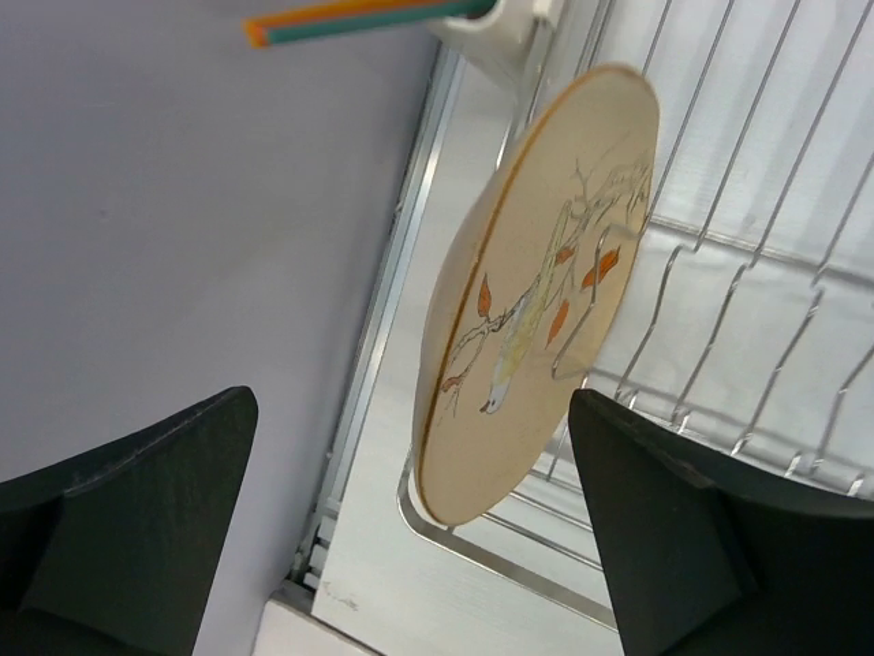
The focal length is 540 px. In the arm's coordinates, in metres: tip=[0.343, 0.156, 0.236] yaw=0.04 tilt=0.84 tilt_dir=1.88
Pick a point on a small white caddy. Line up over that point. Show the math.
Small white caddy: at (495, 34)
Spot straight below the gripper: (444, 377)
Error right in the image ≈ 0.009 m
Error up in the image ≈ 0.130 m
Image right, in the arm's axes = (cos(yaw), sin(yaw)) = (cos(0.04), sin(0.04)) = (0.999, 0.040)
Image up, in the arm's axes = (-sin(yaw), cos(yaw)) = (-0.040, 0.999)
Move = error right × image right + error up × image up = 0.009 × (0.999, 0.040) + 0.130 × (-0.040, 0.999) = (0.004, 0.130) m
Target = tip + move = (0.343, 0.156) + (0.004, 0.130) = (0.347, 0.286) m
Length of the move = √(0.004² + 0.130²) = 0.130 m
Lined up before the move (within 0.02 m)? 0.130 ≥ 0.02, so no
